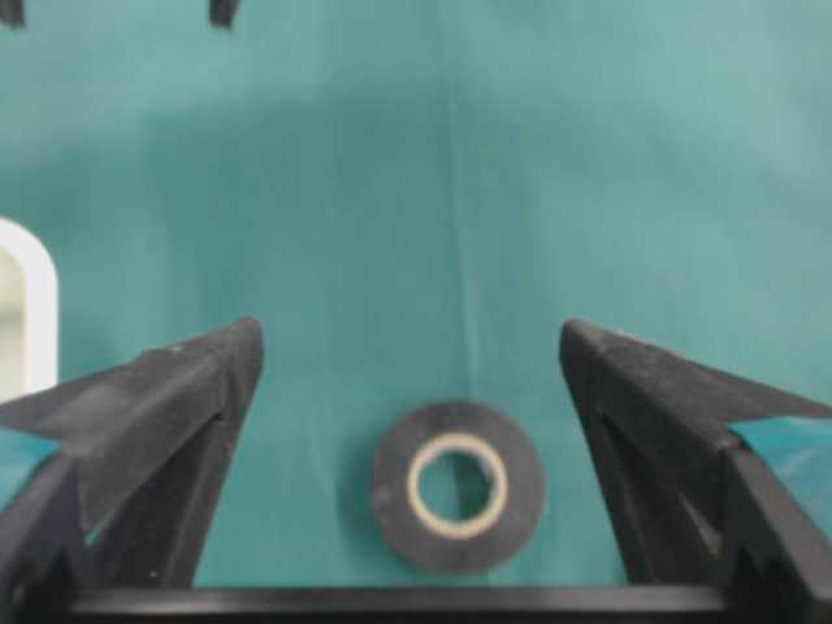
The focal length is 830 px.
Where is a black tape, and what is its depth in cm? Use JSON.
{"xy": [437, 553], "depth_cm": 30.4}
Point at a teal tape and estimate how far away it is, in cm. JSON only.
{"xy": [793, 445], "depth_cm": 9.5}
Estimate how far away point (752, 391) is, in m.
0.11
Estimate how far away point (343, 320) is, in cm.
35.0
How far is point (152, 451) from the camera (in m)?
0.11
